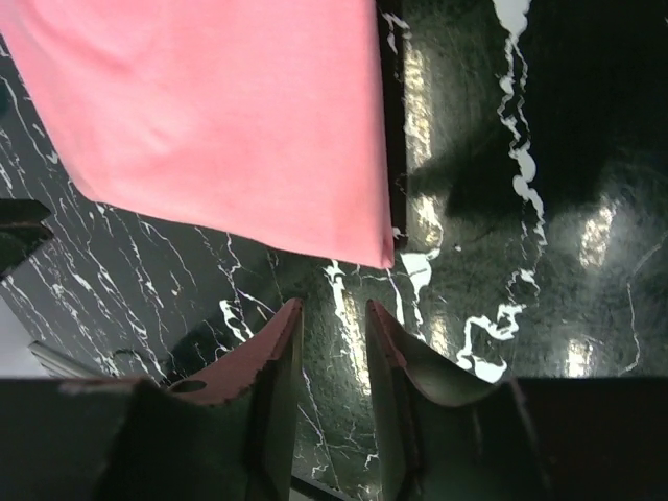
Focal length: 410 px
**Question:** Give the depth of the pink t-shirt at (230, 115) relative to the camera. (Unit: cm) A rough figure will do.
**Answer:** 17

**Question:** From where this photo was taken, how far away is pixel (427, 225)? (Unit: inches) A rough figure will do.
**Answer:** 7

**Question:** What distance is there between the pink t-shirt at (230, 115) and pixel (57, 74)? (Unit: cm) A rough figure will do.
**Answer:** 11

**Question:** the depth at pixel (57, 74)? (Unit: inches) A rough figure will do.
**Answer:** 8

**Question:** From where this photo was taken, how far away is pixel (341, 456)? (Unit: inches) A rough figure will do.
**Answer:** 13

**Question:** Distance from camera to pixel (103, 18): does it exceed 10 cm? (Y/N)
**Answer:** Y

